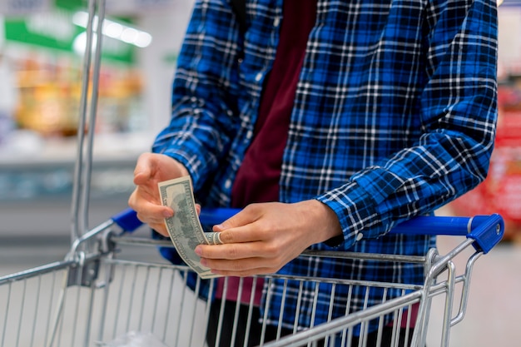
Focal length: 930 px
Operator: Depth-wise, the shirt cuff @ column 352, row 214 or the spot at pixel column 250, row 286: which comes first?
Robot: the shirt cuff @ column 352, row 214
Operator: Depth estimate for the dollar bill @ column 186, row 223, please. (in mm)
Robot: 1238 mm
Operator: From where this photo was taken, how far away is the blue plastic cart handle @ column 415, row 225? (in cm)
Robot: 130.1 cm
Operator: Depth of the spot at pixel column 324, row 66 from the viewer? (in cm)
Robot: 140.1 cm
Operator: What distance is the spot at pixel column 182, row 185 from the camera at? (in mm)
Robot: 1248 mm
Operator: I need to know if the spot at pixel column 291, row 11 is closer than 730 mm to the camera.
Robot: no
